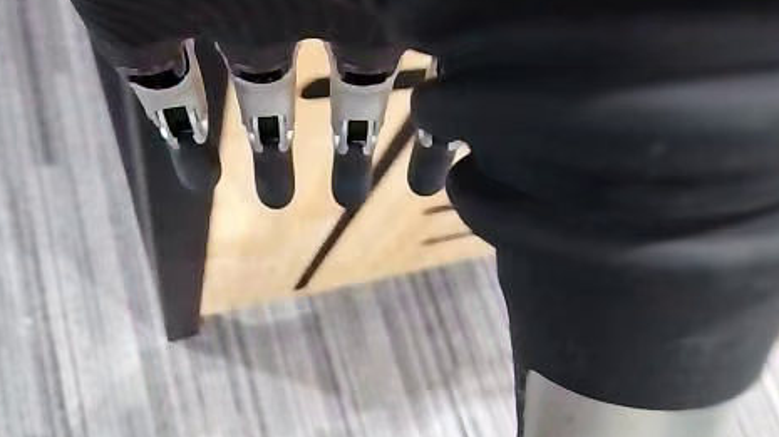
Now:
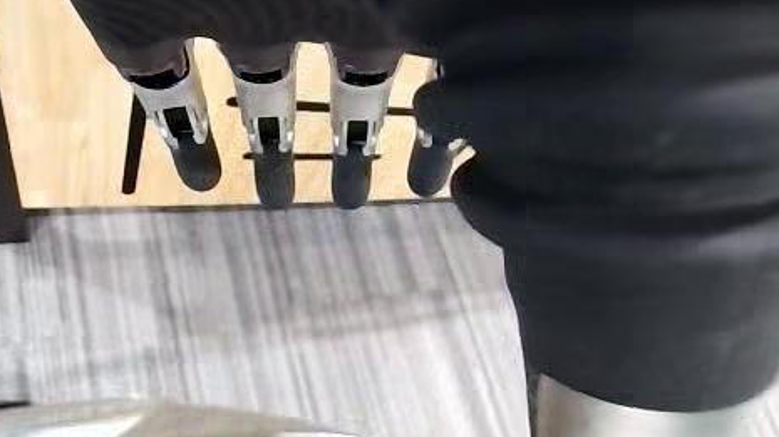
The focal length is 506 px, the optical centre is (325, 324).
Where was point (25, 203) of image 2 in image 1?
[206, 306]
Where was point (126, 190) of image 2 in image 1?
[297, 287]
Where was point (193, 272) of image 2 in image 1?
[353, 342]
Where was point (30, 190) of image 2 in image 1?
[215, 298]
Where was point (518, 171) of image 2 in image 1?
on the gripper
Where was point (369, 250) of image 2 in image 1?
hidden
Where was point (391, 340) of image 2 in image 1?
hidden
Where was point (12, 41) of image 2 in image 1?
[226, 209]
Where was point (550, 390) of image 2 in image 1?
on the gripper
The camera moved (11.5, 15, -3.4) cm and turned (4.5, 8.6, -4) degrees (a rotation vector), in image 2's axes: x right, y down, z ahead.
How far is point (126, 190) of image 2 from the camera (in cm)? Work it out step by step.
Same point in image 1: (297, 287)
Lens distortion: small
Without the rotation = (297, 287) rotated by (-4.5, -8.6, 4) degrees = (221, 322)
Shift in y = 322 - 190 = 132 px
Pixels from centre = 322 - 324 = -2 px
Depth = (focal length * move down - pixels from centre * move ahead) / shift = (506 * 15 - (-2) * (-3.4)) / 132 = (7590 - 6.8) / 132 = 7583.2 / 132 = 57.4 cm
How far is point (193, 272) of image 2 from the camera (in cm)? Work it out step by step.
Same point in image 1: (353, 342)
Lens distortion: small
Without the rotation = (353, 342) rotated by (-4.5, -8.6, 4) degrees = (274, 381)
Shift in y = 381 - 272 = 109 px
Pixels from centre = 381 - 324 = 57 px
Depth = (focal length * move down - pixels from centre * move ahead) / shift = (506 * 15 - 57 * (-3.4)) / 109 = (7590 - (-193.8)) / 109 = 7783.8 / 109 = 71.4 cm
